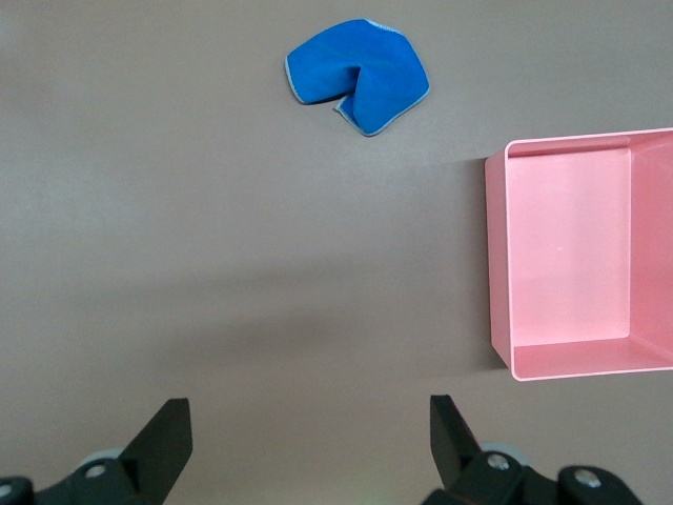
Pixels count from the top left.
[request] Find the true width of the blue cloth at [361, 60].
(A) 25.2 centimetres
(B) 14.8 centimetres
[reply] (B)
